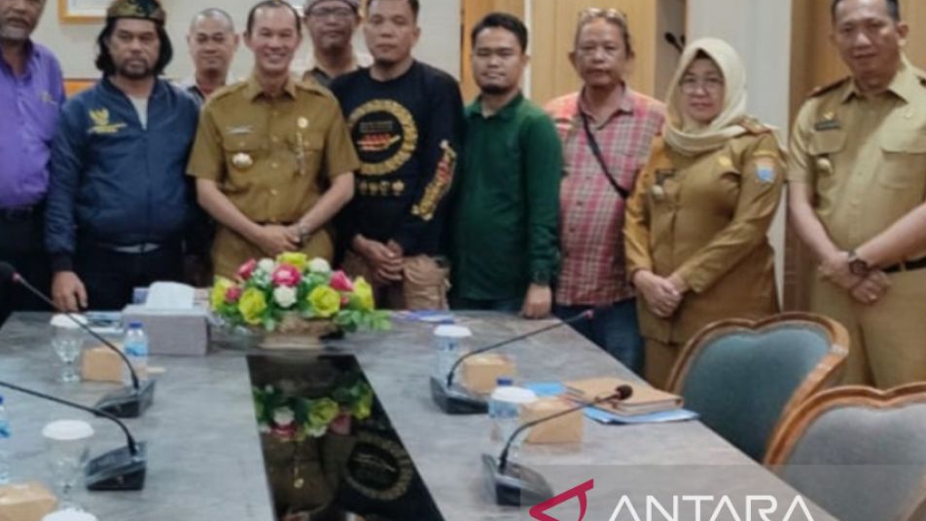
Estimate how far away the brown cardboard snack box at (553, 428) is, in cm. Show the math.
Edge pixels: (522, 421), (584, 421)
Real size: about 10.3 cm
Size in pixels = 584 - 522 = 62 px
Focal length: about 1210 px
Distance from the camera = focal length * real size / size in pixels = 1210 * 10.3 / 62 = 201.0 cm
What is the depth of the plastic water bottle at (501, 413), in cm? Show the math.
Edge pixels: (498, 378), (504, 440)
Real size: about 10.5 cm
Size in pixels = sqrt((504 - 498)^2 + (440 - 378)^2) = 62 px
Distance from the camera = focal length * real size / size in pixels = 1210 * 10.5 / 62 = 204.9 cm
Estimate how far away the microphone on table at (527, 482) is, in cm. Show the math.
Edge pixels: (497, 504), (631, 385)
Real size: about 26.0 cm
Size in pixels = sqrt((631 - 497)^2 + (504 - 385)^2) = 179 px
Distance from the camera = focal length * real size / size in pixels = 1210 * 26.0 / 179 = 175.8 cm
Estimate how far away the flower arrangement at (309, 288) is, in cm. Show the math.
Edge pixels: (208, 292), (374, 295)
Real size: about 36.7 cm
Size in pixels = sqrt((374 - 208)^2 + (295 - 292)^2) = 166 px
Distance from the camera = focal length * real size / size in pixels = 1210 * 36.7 / 166 = 267.5 cm
